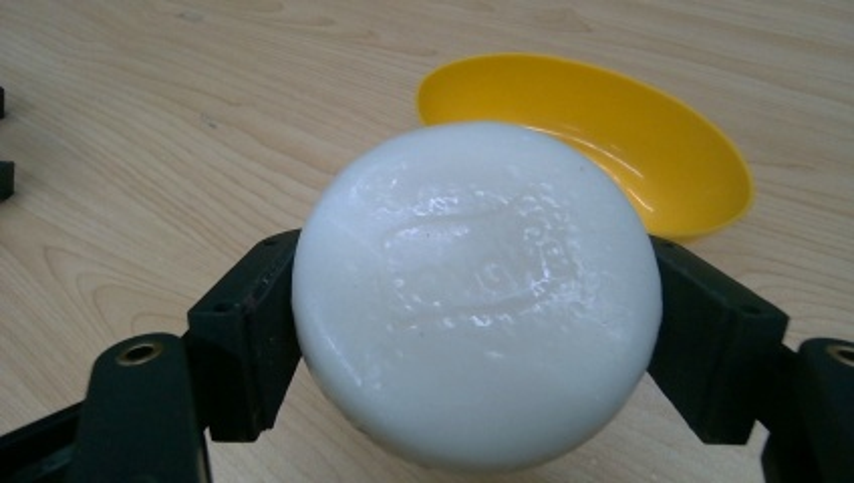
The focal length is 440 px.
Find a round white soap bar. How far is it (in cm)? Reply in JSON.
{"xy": [476, 300], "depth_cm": 7.1}
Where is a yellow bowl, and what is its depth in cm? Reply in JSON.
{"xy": [667, 155], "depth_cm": 17.5}
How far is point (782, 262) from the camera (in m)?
0.187
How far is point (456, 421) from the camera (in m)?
0.065
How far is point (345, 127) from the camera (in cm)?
25.3
